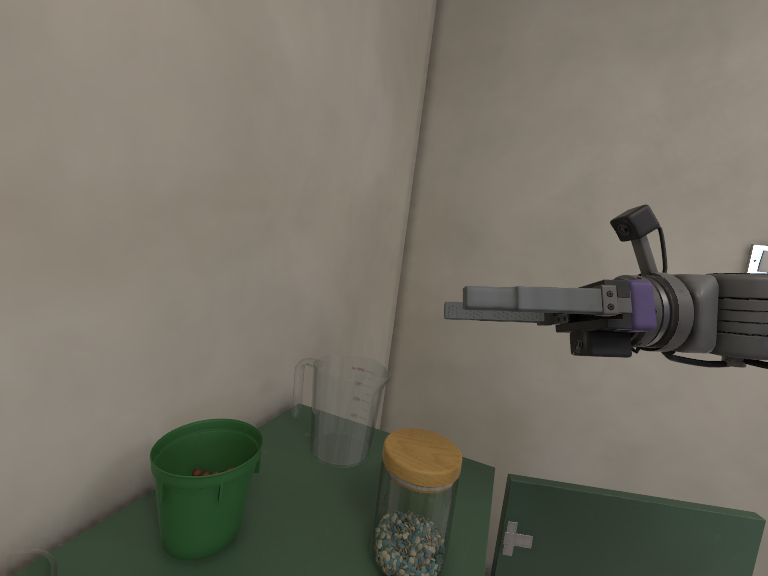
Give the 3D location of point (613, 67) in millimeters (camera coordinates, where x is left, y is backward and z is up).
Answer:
(-673, -987, 646)

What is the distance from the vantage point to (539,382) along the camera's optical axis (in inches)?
43.06

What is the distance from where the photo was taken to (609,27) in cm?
98.7

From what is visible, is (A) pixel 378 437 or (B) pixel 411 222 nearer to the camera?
(A) pixel 378 437

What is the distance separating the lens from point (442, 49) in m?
1.163

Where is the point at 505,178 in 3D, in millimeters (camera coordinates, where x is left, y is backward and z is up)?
(-399, -1106, 360)

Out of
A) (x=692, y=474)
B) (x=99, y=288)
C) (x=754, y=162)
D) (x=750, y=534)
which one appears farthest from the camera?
(x=692, y=474)

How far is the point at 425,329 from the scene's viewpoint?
48.22 inches

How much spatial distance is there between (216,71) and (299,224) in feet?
0.875

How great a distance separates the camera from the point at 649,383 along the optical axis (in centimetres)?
98.6

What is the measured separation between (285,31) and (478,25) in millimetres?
883

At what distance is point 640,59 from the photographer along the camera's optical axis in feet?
3.161

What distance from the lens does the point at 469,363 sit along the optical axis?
3.846 ft

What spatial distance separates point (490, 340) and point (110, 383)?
1021mm

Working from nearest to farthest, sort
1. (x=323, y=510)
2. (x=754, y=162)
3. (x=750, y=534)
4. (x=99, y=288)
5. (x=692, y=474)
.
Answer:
(x=99, y=288) < (x=323, y=510) < (x=750, y=534) < (x=754, y=162) < (x=692, y=474)

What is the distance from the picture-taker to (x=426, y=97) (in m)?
1.190

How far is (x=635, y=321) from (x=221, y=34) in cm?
55.9

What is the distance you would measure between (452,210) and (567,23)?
0.641 metres

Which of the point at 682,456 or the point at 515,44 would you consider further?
the point at 515,44

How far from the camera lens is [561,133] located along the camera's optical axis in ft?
3.421

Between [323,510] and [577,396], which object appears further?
[577,396]

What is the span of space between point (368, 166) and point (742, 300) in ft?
2.487

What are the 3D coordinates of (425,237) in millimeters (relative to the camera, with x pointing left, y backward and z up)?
(-149, -1211, 182)
